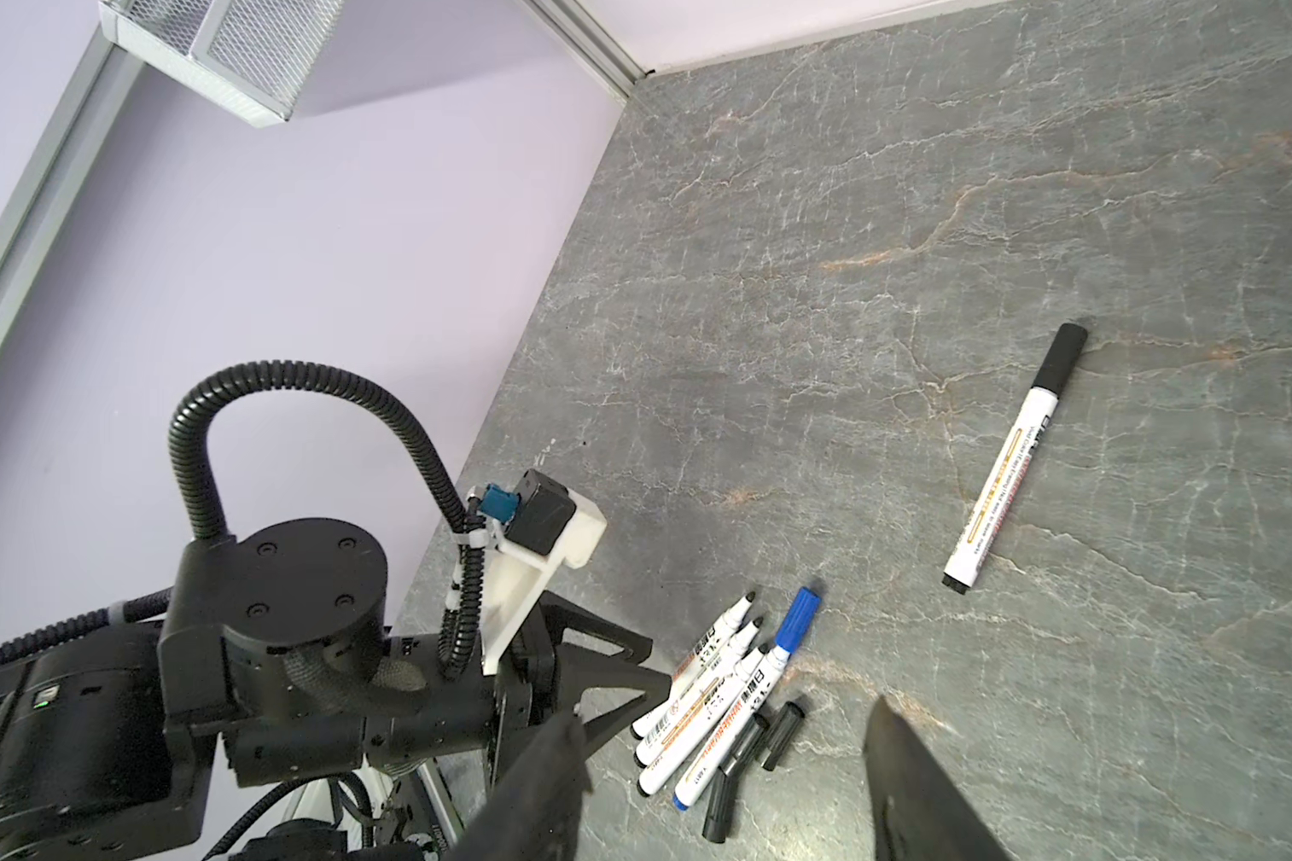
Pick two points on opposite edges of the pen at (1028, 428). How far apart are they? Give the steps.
Physical size: about 13.7 cm
Edge pixels: (953, 589), (1077, 324)
Size in pixels = sqrt((1077 - 953)^2 + (589 - 324)^2) = 293 px
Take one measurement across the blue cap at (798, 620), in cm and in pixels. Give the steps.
Physical size: about 3.5 cm
Edge pixels: (784, 649), (812, 592)
Size in pixels = sqrt((812 - 784)^2 + (649 - 592)^2) = 64 px
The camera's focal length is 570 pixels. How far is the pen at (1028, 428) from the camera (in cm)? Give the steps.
Distance from the camera = focal length * physical size / size in pixels = 570 * 13.7 / 293 = 26.7 cm
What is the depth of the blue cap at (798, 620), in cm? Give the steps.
Distance from the camera = focal length * physical size / size in pixels = 570 * 3.5 / 64 = 31.2 cm
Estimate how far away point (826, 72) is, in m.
0.48
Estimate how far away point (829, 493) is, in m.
0.36
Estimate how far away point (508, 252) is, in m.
0.69
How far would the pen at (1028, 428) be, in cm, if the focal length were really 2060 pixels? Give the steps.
Distance from the camera = focal length * physical size / size in pixels = 2060 * 13.7 / 293 = 96.3 cm
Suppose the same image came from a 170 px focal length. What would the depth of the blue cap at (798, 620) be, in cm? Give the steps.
Distance from the camera = focal length * physical size / size in pixels = 170 * 3.5 / 64 = 9.3 cm
